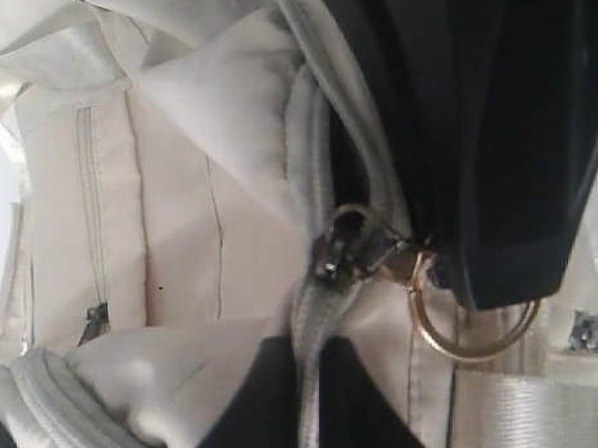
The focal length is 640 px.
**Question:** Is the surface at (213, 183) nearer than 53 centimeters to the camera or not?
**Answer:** yes

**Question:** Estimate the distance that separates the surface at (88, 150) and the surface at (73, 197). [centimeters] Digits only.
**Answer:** 3.2

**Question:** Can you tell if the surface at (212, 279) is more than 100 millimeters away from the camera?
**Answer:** yes

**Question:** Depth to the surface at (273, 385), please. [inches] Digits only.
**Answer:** 3.8

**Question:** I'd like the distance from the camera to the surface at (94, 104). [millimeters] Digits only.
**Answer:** 420

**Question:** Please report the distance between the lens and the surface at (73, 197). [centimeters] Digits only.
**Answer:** 41.3

